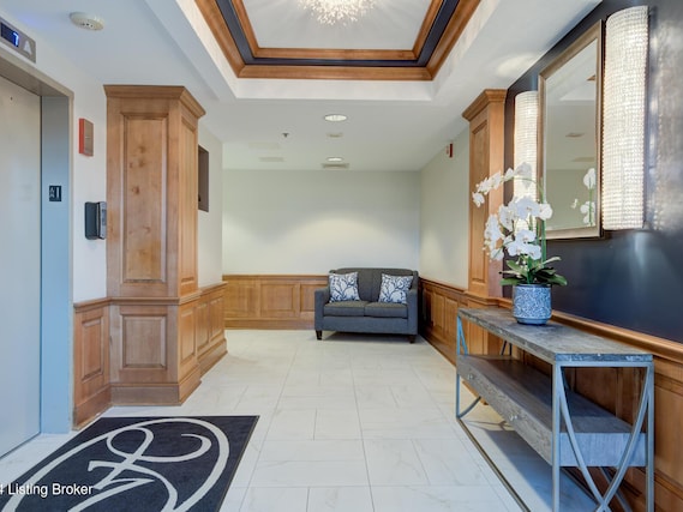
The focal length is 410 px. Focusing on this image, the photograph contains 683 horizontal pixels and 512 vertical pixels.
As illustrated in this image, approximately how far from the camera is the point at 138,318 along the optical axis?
3.19 meters

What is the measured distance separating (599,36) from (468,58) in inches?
31.2

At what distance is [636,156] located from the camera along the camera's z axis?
5.58ft

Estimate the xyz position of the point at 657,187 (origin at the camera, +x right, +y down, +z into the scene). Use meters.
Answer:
(1.26, -0.27, 1.63)

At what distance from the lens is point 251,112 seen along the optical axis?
3.62m

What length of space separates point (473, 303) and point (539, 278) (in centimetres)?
133

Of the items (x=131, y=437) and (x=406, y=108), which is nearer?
(x=131, y=437)

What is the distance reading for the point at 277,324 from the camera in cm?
620

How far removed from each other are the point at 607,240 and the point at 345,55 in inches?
87.9

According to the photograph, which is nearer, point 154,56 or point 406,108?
point 154,56

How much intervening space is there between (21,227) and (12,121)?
62 cm

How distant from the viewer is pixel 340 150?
5.06m

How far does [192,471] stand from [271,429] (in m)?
0.61

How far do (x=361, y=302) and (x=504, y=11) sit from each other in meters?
4.04

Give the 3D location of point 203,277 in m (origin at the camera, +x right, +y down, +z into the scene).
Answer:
(-1.41, 0.22, 4.22)

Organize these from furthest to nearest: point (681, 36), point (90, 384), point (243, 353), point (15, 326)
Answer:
1. point (243, 353)
2. point (90, 384)
3. point (15, 326)
4. point (681, 36)

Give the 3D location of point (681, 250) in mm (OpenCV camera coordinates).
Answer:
(1244, -22, 1498)

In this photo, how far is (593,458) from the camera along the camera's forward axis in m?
1.60

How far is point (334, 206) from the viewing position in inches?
254

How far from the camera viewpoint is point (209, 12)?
2432 millimetres

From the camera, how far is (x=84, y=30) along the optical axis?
2.34 m

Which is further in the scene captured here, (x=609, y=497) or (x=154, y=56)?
(x=154, y=56)

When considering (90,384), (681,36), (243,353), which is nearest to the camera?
(681,36)
